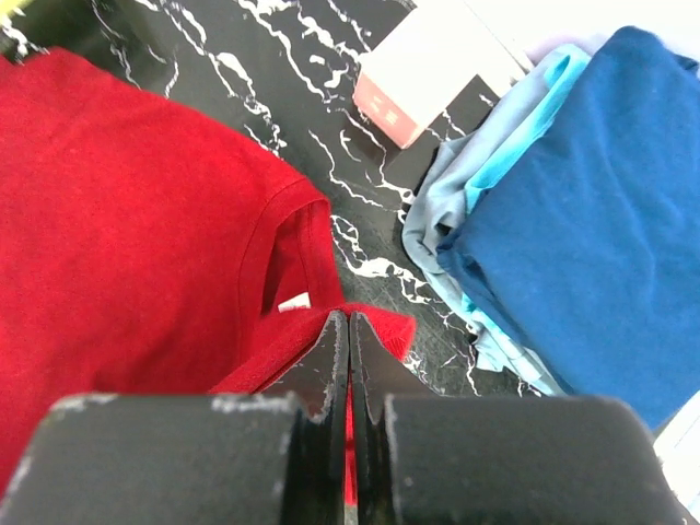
- the point at column 504, row 190 camera distance: 0.261 m
- the point at column 643, row 389 depth (from camera): 0.280 m
- the point at column 236, row 296 distance from viewpoint: 0.311 m
- the point at column 382, row 133 camera depth: 0.340 m
- the point at column 536, row 182 distance from lens: 0.261 m
- distance from camera to the point at column 146, row 159: 0.306 m
- the point at column 37, row 50 depth (from camera): 0.303 m
